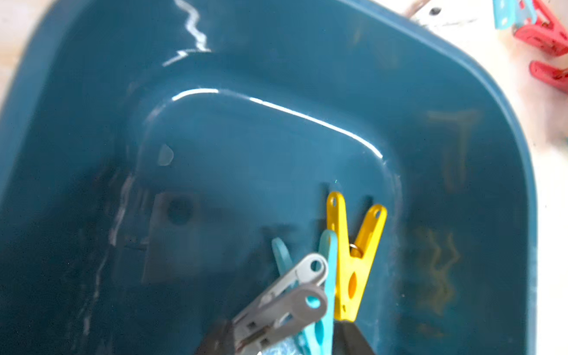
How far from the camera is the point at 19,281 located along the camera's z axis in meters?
0.068

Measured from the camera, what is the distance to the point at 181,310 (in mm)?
122

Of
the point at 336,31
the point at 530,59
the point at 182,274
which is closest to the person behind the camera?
the point at 336,31

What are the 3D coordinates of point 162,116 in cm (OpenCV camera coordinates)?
(-5.2, -2.4, 12.5)

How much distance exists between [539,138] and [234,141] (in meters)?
0.234

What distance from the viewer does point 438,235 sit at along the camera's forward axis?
14.2 cm

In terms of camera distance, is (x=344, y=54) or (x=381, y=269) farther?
(x=381, y=269)

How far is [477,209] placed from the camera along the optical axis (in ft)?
0.418

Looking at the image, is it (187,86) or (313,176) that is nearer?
(187,86)

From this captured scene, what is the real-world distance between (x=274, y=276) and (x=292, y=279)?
16 millimetres

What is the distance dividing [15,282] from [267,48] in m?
0.099

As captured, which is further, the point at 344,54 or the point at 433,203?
the point at 433,203

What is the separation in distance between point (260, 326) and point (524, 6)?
0.273 metres

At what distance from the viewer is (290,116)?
145 mm

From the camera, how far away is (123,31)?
7.9 centimetres

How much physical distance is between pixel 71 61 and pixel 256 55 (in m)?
0.066

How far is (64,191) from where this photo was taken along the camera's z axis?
79 mm

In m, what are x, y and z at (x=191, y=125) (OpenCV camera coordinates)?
(-0.041, -0.022, 0.129)

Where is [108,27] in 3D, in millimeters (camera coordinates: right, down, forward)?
(-45, -36, 74)

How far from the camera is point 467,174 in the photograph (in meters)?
0.130

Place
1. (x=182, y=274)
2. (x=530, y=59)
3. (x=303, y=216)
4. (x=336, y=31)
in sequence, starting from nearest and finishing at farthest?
(x=336, y=31), (x=182, y=274), (x=303, y=216), (x=530, y=59)

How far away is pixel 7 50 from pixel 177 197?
83 millimetres

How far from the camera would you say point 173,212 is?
124mm
